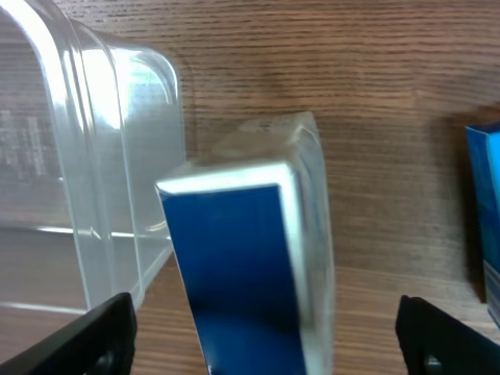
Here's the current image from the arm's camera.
Prompt: Current distance from fingertips to the container seen at (29, 214)? Measure in mm.
Response: 202 mm

